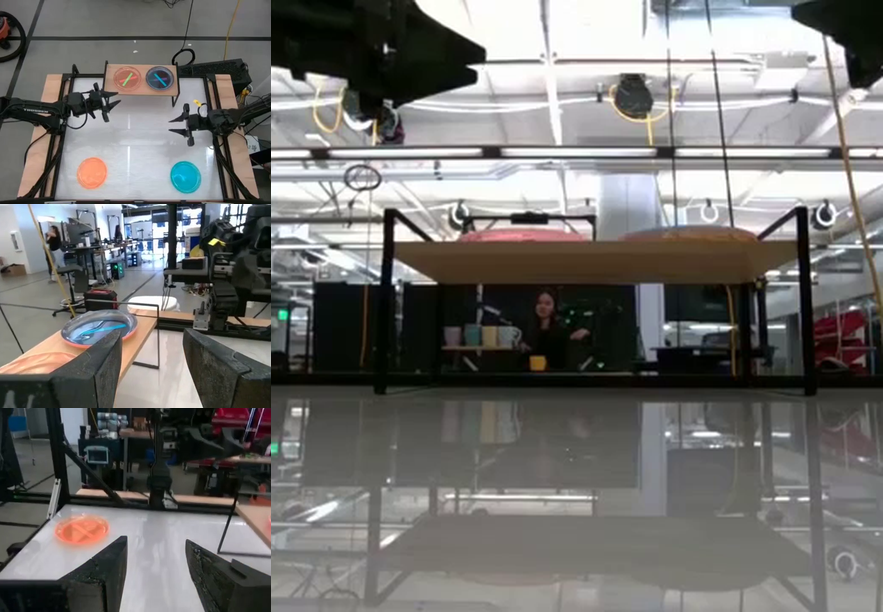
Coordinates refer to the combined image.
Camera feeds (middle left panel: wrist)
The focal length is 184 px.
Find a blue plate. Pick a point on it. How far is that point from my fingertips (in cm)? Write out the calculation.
Where the fingertips would meet: at (153, 339), depth ≈ 11.0 cm
Blue plate: at (97, 326), depth ≈ 39.9 cm
Ahead = object depth - fingertip depth = 39.9 - 11.0 = 28.9 cm
Right of the fingertips ≈ -9.4 cm
Down from the fingertips ≈ 2.2 cm
Distance = sqrt(ahead^2 + right^2 + down^2) = sqrt(28.9^2 + (-9.4)^2 + 2.2^2) = 30.5 cm
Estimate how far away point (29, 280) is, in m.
5.157
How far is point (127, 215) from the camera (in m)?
4.935
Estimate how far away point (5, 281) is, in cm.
514.2
